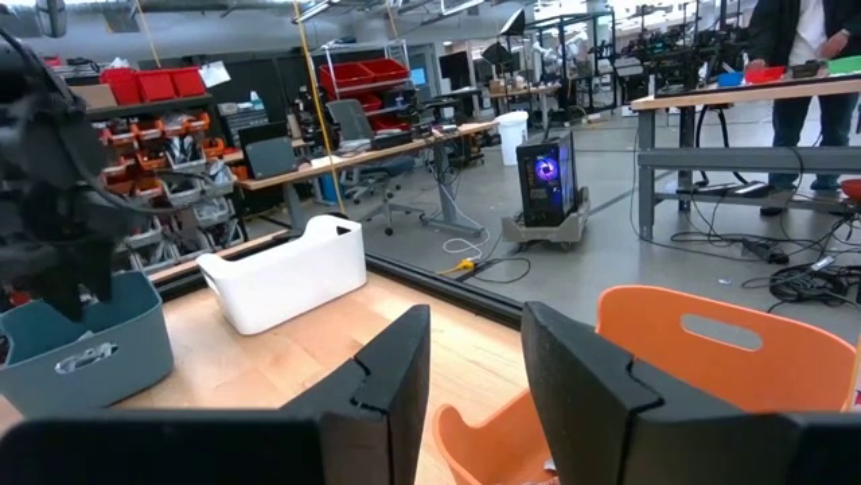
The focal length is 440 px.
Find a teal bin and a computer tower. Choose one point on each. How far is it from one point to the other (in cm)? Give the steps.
Teal bin: at (67, 375), depth ≈ 39.3 cm
Computer tower: at (545, 156), depth ≈ 258.2 cm
Gap in the image plane ≈ 119.0 cm
Depth gap = 258.2 - 39.3 = 218.9 cm
Distance = √(gap in the image plane² + depth gap²) = √(119.0² + 218.9²) = 249.2 cm
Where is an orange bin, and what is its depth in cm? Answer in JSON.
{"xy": [790, 376], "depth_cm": 25.1}
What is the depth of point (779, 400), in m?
0.26
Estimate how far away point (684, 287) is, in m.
2.08
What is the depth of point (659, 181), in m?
2.72
